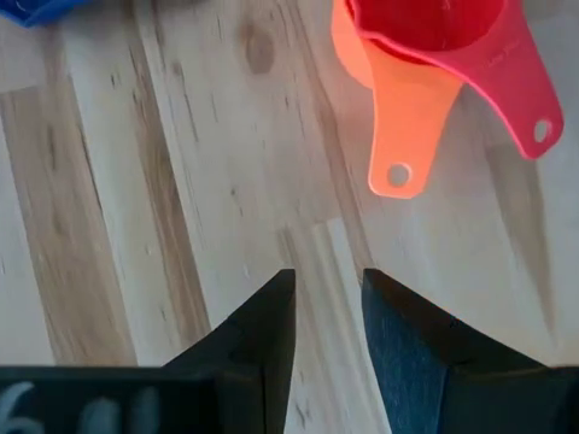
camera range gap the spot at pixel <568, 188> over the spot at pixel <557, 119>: 4 centimetres
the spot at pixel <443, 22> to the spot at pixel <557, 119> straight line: 7 centimetres
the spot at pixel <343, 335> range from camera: 22 centimetres
